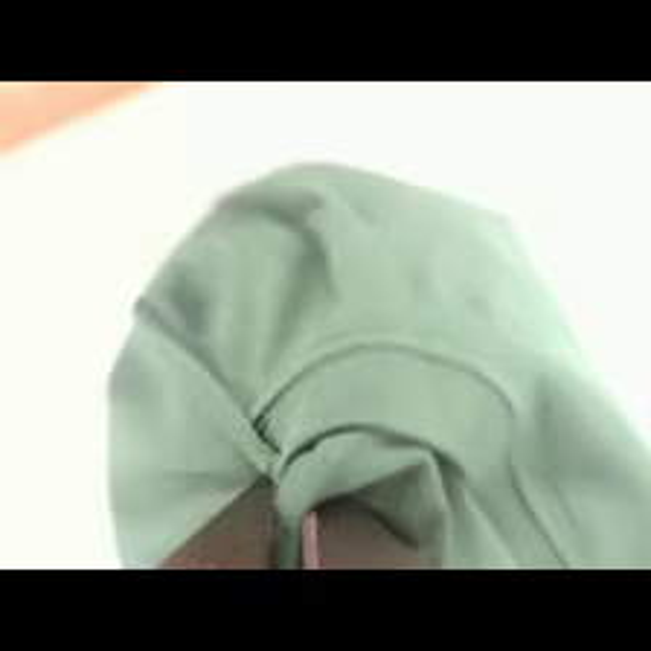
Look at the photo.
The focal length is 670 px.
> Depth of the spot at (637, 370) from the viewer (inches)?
It's about 11.6 in away.
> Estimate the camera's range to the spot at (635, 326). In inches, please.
11.8 in.
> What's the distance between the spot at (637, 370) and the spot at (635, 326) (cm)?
About 2.0 cm.
